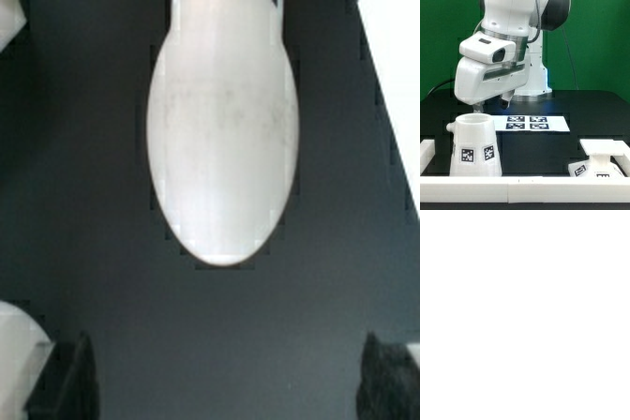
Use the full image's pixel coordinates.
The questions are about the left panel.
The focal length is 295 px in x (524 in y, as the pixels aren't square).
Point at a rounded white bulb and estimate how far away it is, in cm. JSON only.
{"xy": [225, 142], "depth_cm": 9.3}
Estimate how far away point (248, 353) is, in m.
0.160
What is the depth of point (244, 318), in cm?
15.9
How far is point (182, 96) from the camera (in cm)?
9.5
